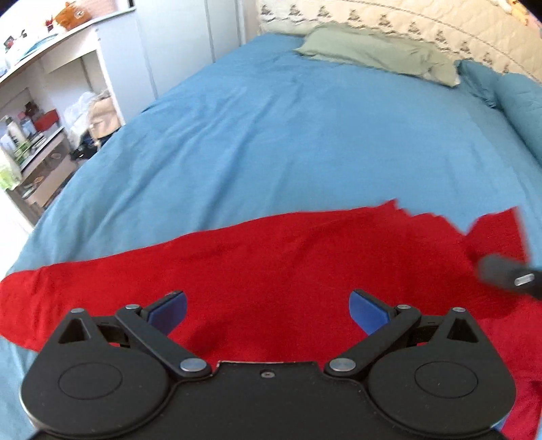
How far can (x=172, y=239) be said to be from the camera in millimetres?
285

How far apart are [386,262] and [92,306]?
0.341 meters

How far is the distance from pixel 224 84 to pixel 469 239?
636 mm

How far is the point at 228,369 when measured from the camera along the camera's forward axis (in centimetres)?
6.0

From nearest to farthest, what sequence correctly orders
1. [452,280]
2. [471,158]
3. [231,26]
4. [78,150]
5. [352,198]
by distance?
[452,280], [352,198], [471,158], [78,150], [231,26]

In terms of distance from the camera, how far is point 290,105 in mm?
487

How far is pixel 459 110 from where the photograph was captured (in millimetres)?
534

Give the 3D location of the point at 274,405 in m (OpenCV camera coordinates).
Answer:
(0.002, 0.038, 0.047)

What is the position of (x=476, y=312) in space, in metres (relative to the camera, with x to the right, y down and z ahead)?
(0.245, 0.091, 0.209)

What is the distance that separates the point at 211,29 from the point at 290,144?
1032 millimetres

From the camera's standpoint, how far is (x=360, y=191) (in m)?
0.332

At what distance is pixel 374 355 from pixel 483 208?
0.419 meters

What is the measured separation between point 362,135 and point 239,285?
35.0cm

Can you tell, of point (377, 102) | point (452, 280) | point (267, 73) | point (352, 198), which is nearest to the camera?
point (452, 280)

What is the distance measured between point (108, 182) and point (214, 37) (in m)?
1.079

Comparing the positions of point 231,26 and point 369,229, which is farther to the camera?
point 231,26

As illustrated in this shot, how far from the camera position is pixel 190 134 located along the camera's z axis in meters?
0.423

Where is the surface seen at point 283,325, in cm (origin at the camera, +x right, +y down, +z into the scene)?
(1.4, 8.6, 22.6)

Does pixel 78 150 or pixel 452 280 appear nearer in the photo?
pixel 452 280

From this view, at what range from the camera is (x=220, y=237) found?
0.288 m

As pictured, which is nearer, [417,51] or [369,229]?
[369,229]

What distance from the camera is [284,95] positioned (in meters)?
0.521

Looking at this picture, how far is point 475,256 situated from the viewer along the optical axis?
247 mm
